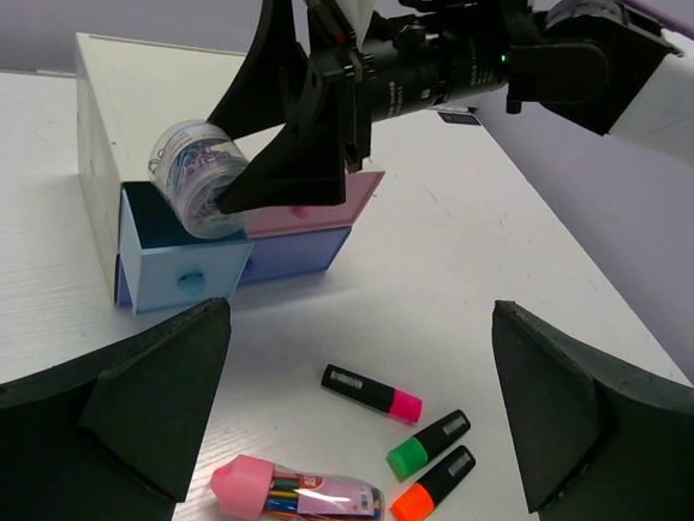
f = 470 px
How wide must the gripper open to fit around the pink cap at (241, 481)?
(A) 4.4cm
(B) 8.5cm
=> A
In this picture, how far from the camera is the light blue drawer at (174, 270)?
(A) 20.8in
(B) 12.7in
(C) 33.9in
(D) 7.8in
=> B
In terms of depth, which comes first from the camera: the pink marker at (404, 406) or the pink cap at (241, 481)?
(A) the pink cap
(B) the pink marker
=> A
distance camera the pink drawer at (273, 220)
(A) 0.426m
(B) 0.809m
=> A
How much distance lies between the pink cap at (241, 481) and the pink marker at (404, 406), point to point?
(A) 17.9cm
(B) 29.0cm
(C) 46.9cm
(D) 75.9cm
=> A
